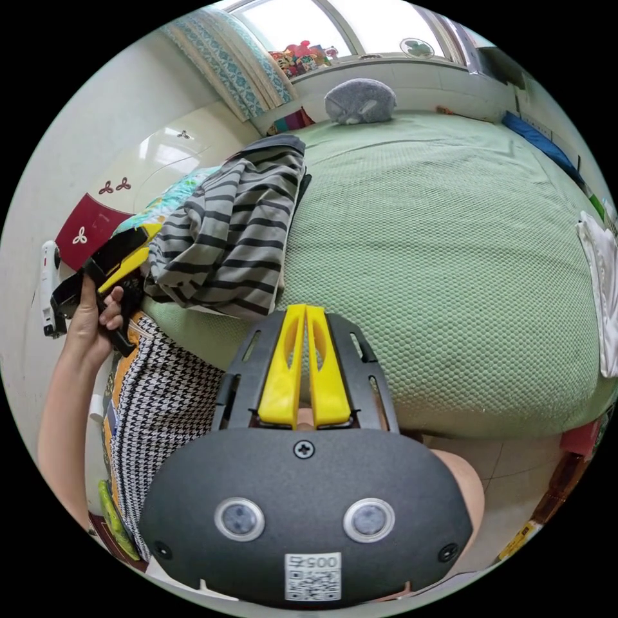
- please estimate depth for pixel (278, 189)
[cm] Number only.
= 25.2
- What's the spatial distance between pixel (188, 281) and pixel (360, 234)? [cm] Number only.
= 26.7
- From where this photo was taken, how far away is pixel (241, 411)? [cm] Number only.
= 5.9
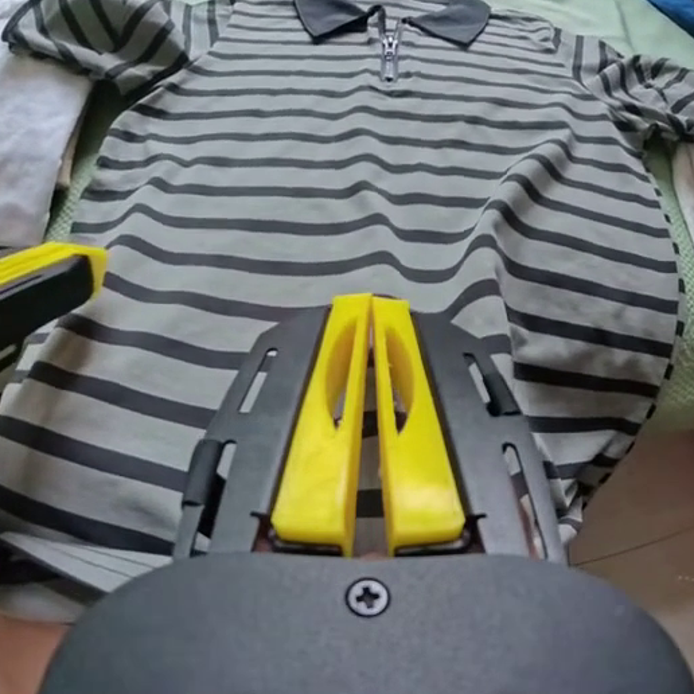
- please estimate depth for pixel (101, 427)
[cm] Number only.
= 18.9
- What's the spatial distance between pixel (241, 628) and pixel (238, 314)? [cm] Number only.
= 20.6
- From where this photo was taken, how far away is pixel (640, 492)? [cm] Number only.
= 59.4
